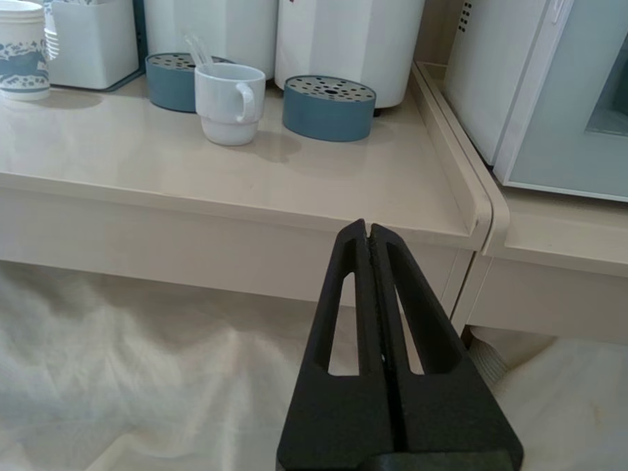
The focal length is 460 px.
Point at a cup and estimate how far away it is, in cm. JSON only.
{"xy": [230, 84], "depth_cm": 46.1}
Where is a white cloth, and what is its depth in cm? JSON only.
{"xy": [115, 379], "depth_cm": 67.6}
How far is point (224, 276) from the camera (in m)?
0.45
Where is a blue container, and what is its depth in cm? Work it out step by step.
Pixel: (330, 103)
Opposite edges: (284, 100), (372, 116)
Span in the image = sqrt((372 - 284)^2 + (116 - 100)^2) = 89 px
Physical span ≈ 11.2 cm
Depth = focal length * physical span / span in the image = 460 * 11.2 / 89 = 57.9 cm
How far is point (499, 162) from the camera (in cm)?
49.0
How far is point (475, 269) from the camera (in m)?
0.43
